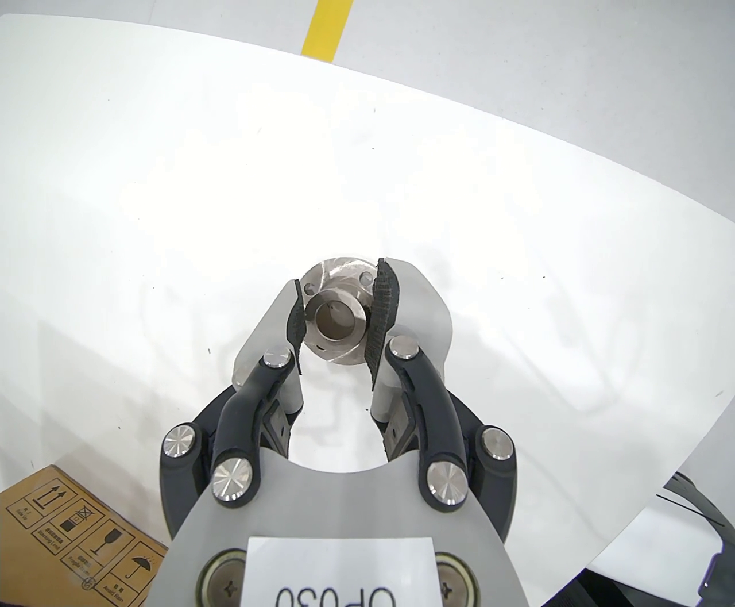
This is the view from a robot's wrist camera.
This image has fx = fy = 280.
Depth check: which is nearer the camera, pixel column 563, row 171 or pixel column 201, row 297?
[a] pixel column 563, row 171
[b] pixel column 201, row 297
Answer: [a] pixel column 563, row 171
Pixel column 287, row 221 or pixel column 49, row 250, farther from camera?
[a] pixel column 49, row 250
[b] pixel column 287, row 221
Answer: [a] pixel column 49, row 250
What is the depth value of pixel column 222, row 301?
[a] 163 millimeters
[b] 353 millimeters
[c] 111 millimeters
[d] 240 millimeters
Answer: [a] 163 millimeters
